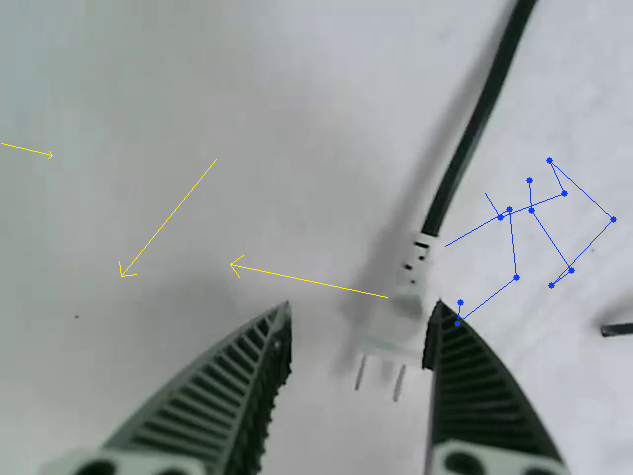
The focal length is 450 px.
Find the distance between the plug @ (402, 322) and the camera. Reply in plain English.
The picture puts the plug @ (402, 322) at a depth of 149 millimetres.
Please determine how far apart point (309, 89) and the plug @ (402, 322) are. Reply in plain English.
Measured point to point, point (309, 89) and the plug @ (402, 322) are 81 millimetres apart.
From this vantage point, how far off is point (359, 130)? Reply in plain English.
The distance between the camera and point (359, 130) comes out to 141 millimetres.
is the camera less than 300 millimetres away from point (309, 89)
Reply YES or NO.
YES
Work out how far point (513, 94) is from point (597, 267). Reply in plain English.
From point (513, 94) to point (597, 267) it is 60 millimetres.
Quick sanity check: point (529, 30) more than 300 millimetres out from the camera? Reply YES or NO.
NO
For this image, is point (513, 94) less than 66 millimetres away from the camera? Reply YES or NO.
NO
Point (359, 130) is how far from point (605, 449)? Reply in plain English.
In the real scene, point (605, 449) and point (359, 130) are separated by 135 millimetres, point to point.
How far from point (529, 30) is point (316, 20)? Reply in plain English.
The distance of point (316, 20) from point (529, 30) is about 61 millimetres.
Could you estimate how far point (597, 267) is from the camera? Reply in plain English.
The distance from the camera to point (597, 267) is 140 millimetres.
